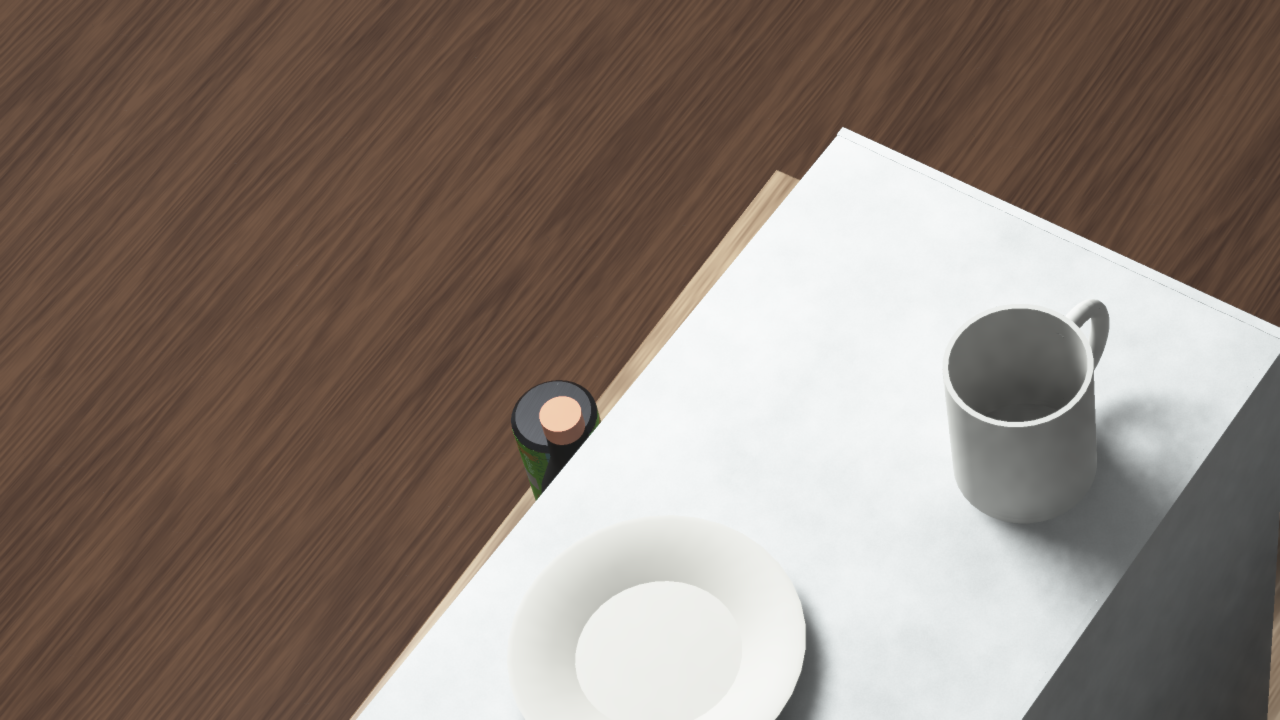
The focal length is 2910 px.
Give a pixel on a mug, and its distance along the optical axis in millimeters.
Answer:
(1023,386), 1588 millimeters

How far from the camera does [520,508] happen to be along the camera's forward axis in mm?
2292

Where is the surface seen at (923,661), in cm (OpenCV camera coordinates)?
(14.8, 15.8, 152.4)

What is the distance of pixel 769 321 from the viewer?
5.461 feet

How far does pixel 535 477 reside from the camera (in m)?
2.217

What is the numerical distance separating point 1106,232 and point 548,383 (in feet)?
3.856

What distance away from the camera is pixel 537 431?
2183mm

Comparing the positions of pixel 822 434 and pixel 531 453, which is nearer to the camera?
pixel 822 434

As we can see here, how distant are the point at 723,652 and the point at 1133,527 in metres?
0.229

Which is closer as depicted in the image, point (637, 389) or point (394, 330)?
point (637, 389)

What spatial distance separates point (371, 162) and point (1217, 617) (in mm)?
1857

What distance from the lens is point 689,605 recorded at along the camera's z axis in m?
1.560

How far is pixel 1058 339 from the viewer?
60.58 inches

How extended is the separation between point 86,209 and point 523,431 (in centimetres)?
140.9

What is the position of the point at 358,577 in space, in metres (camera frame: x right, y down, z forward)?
(-0.300, 0.232, 3.098)

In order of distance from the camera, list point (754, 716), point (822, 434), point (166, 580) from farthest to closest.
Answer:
1. point (166, 580)
2. point (822, 434)
3. point (754, 716)

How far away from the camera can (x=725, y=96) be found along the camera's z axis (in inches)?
134.15

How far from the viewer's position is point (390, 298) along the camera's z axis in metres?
3.308
